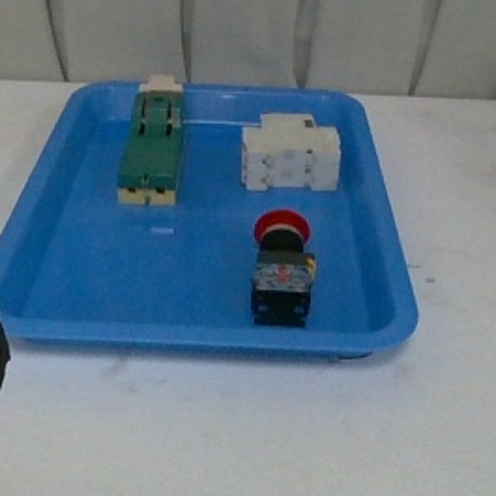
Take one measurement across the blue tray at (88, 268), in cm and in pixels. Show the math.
Real span ≈ 26.1 cm
Edges: (16, 209), (395, 227)
Span in the image = √((395 - 16)² + (227 - 209)²) = 379 px
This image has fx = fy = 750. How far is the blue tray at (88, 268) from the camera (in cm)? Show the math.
Distance = focal length · real span / span in the image = 750 · 26.1 / 379 = 51.6 cm
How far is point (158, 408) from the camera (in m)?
0.411
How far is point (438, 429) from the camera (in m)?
0.405
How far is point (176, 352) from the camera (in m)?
0.447
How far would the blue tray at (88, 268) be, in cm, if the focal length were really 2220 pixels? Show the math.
Distance = focal length · real span / span in the image = 2220 · 26.1 / 379 = 152.9 cm
